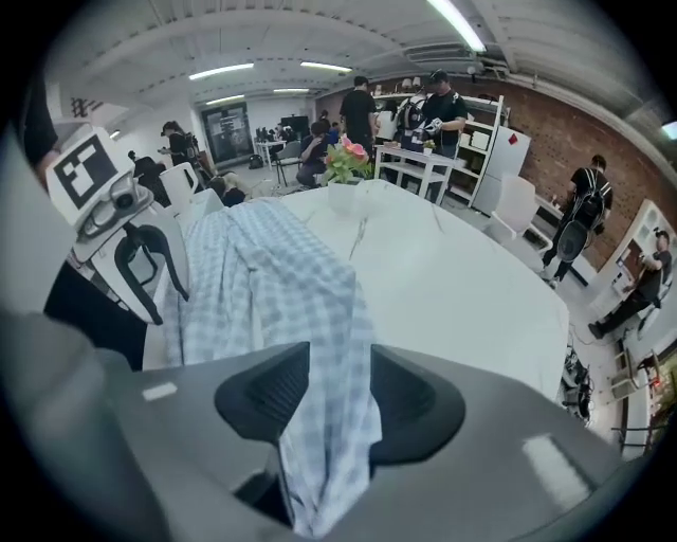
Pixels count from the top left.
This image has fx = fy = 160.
How far is the spot at x=284, y=358 from me, looking through this camera? Round it. Tell me briefly.
Estimated at 8 cm.

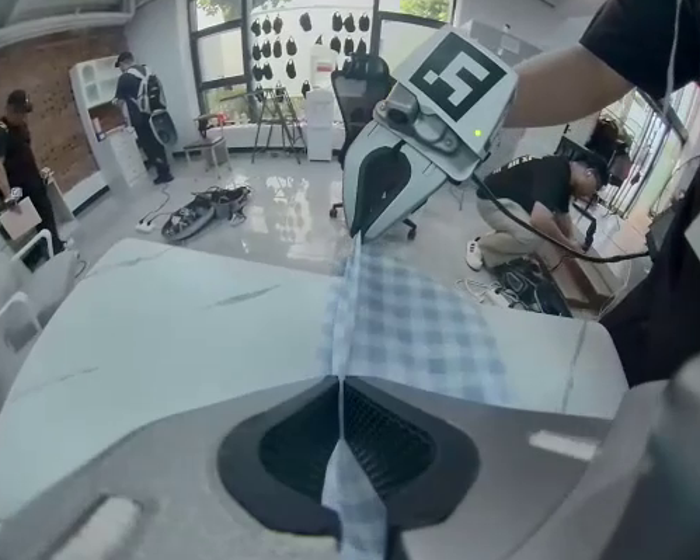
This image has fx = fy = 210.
How far is the spot at x=171, y=367 from me, looking through this camera? Round it. Tell me briefly.
Estimated at 13 cm.

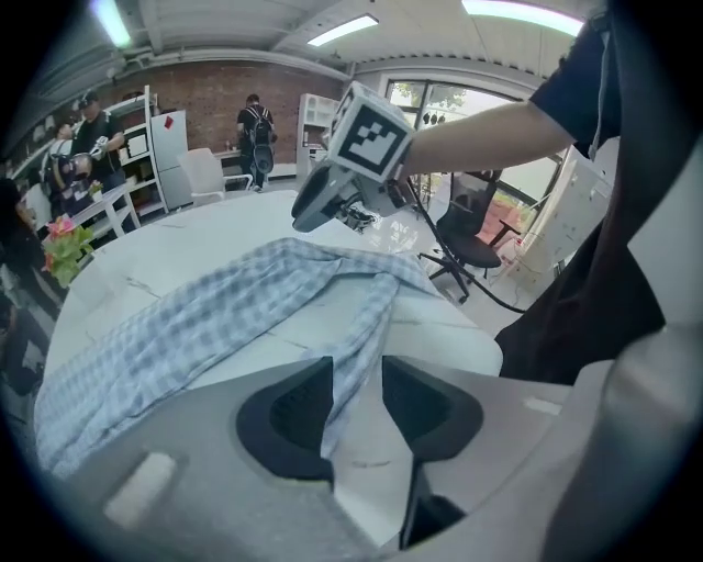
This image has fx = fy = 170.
How far is the spot at x=480, y=317 from me, looking through this camera? Round it. Tell me briefly.
Estimated at 124 cm.

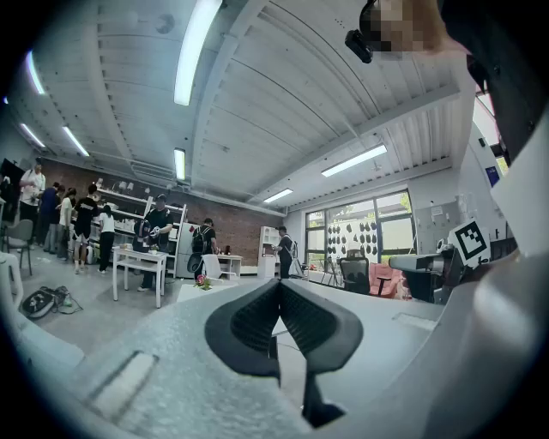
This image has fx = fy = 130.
How far is the spot at x=260, y=245 from me, looking through this camera? Round it. Tell me briefly.
Estimated at 482 cm.

